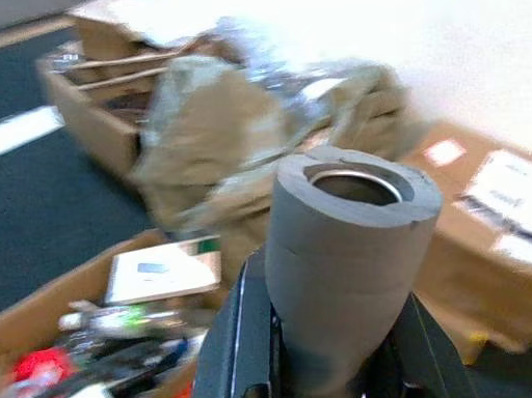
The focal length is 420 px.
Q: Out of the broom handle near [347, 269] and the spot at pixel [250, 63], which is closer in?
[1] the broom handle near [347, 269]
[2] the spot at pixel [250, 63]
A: 1
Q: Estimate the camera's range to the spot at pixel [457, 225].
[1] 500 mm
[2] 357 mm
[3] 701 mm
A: 3
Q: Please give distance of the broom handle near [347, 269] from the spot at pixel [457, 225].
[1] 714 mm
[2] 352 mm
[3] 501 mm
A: 1
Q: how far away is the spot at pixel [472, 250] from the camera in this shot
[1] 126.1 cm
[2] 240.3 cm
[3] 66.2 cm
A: 3
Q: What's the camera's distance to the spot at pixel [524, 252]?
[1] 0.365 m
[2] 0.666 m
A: 2
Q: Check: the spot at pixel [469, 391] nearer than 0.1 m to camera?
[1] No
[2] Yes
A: 2
